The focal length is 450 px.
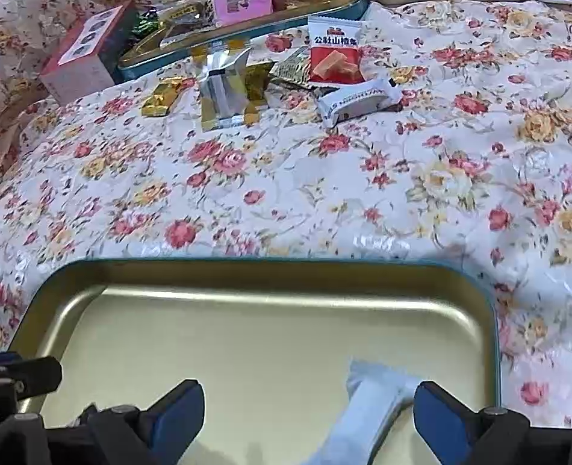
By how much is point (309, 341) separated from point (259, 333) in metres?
0.032

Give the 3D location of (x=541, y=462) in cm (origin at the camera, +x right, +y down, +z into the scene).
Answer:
(5.4, 4.8, 7.5)

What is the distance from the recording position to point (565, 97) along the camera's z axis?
284mm

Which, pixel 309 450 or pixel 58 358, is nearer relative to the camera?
pixel 309 450

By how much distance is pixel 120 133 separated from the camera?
1.442 ft

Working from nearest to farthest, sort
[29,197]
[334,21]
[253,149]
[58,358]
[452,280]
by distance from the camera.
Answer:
[452,280] < [58,358] < [253,149] < [334,21] < [29,197]

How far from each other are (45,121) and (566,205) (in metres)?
0.590

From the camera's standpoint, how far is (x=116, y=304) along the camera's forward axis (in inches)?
12.32

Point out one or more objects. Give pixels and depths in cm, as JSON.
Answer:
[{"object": "silver-gold packet", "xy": [226, 91], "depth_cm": 36.1}, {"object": "white wrapped snack", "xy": [356, 438], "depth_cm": 18.8}, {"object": "white bar", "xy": [359, 100], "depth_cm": 32.3}, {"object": "red packet", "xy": [335, 55], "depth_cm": 36.4}]

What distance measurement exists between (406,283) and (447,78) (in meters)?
0.191

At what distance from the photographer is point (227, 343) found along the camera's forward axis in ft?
0.878

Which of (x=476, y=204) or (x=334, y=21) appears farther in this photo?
(x=334, y=21)

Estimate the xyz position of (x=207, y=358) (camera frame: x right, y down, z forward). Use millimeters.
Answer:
(-49, 76, 265)

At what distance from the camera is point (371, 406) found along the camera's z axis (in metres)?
0.198

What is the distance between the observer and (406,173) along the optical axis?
276 mm

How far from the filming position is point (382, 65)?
37.0cm

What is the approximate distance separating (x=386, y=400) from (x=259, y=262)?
111mm

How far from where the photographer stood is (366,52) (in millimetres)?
399
